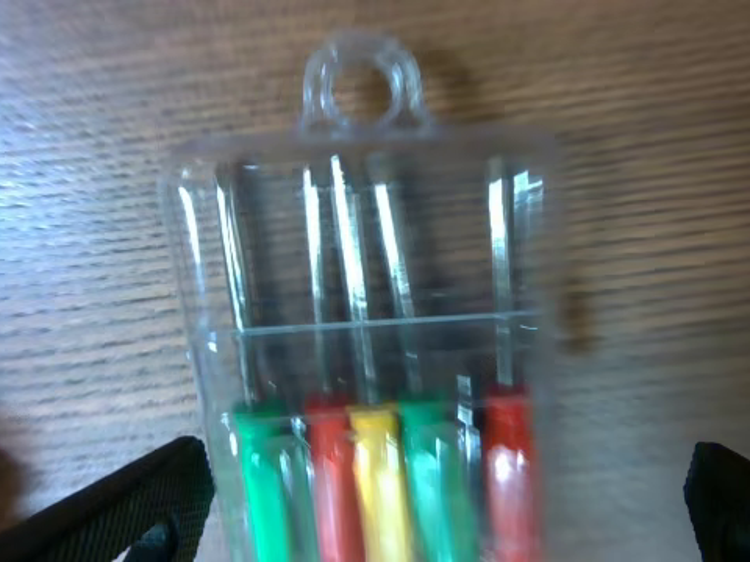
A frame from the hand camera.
Input: Are the gripper fingertips closer than 3 centimeters to the screwdriver at (435, 475)? Return a boolean.
Output: True
